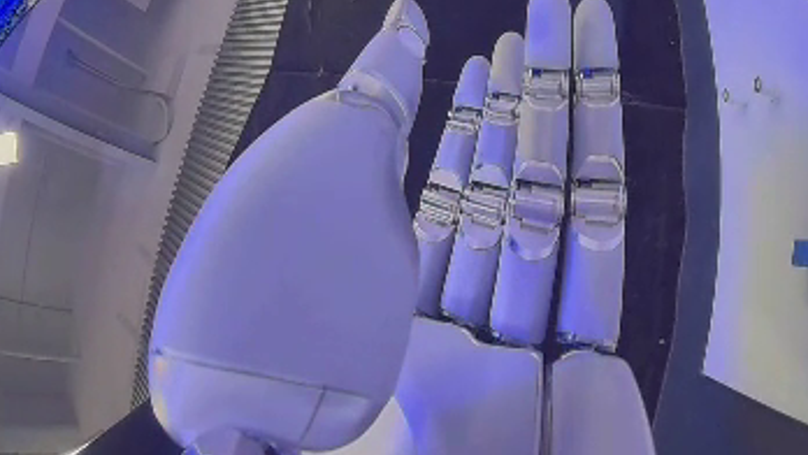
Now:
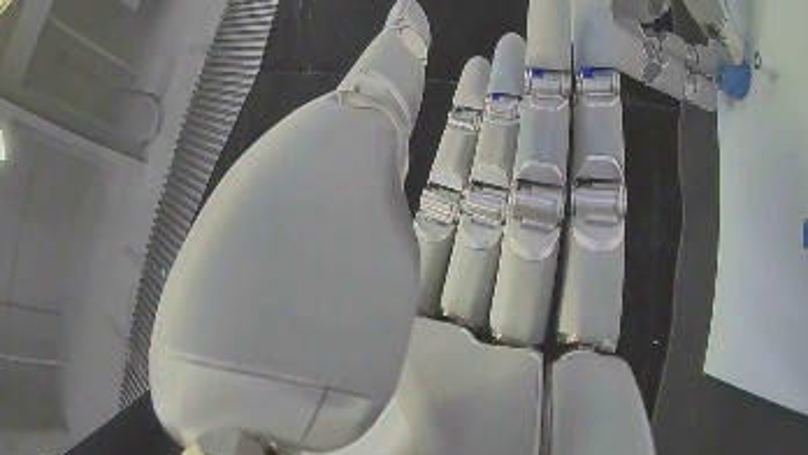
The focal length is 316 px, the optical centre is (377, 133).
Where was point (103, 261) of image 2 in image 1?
[114, 259]
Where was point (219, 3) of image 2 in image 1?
[228, 4]
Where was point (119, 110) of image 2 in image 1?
[129, 110]
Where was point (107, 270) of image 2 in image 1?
[119, 268]
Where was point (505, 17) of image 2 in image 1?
[509, 19]
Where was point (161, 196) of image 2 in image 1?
[172, 195]
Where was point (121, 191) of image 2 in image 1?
[133, 190]
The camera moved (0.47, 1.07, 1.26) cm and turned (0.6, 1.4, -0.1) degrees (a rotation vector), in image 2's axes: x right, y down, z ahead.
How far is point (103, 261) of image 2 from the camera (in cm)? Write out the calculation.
In image 1: (114, 259)
Lens distortion: too large to triangulate
Depth ≈ 120.3 cm
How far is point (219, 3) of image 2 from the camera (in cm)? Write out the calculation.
In image 1: (228, 4)
Lens distortion: too large to triangulate
Depth ≈ 151.1 cm
